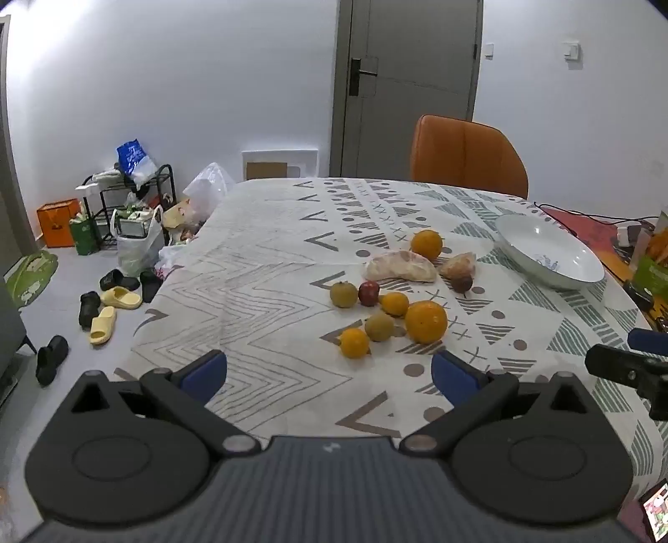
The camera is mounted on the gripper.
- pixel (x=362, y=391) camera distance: 9.1 inches
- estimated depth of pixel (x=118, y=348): 44.5 inches
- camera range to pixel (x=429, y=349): 10.8 inches
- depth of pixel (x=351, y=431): 7.9 inches
